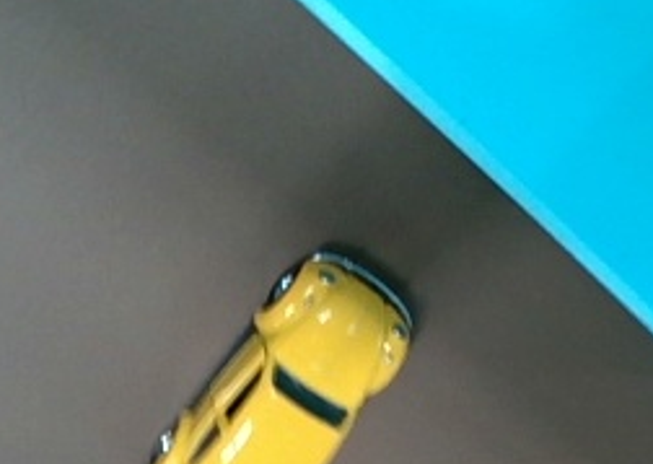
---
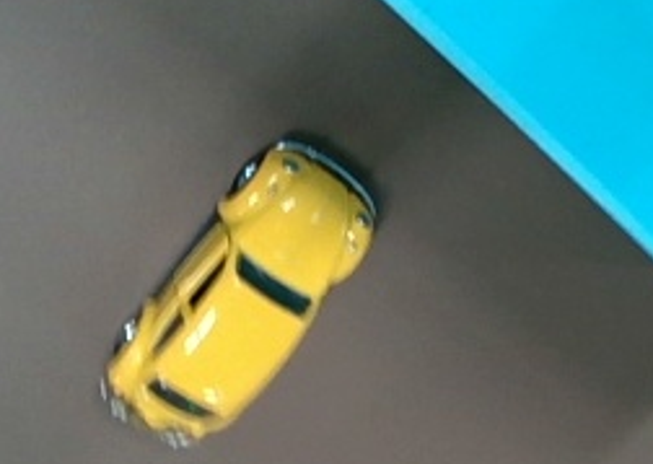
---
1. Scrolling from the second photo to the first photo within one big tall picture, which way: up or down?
up
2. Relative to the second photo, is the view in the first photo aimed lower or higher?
higher
